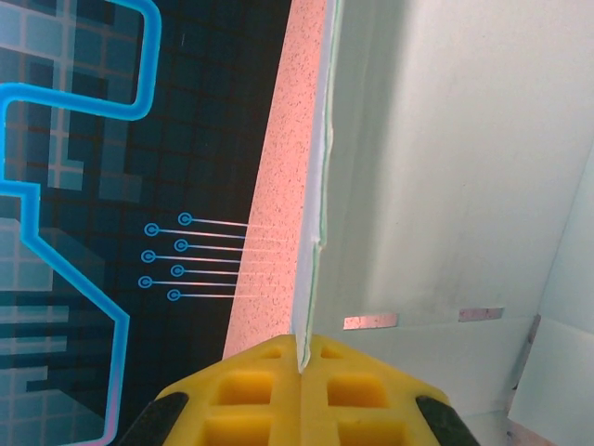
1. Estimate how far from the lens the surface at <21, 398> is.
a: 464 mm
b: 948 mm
a
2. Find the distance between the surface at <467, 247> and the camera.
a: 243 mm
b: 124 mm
b
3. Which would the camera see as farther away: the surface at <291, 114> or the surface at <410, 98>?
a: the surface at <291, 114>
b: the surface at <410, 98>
a
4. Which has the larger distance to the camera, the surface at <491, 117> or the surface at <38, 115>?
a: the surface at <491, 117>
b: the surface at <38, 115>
b
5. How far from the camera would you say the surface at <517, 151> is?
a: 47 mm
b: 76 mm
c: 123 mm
c
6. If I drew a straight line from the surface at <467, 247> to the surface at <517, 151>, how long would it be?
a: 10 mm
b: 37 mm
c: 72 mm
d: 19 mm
b
